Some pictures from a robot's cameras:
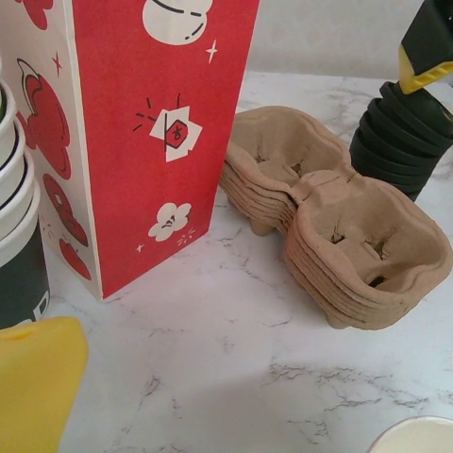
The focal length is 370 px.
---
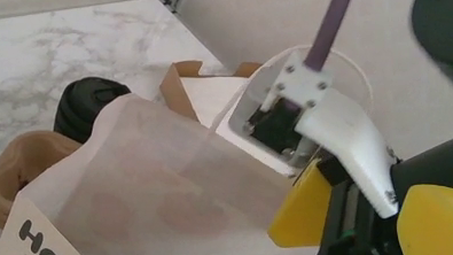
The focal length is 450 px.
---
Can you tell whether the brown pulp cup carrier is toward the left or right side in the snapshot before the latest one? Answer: right
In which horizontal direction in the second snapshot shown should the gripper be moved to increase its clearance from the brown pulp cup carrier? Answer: right
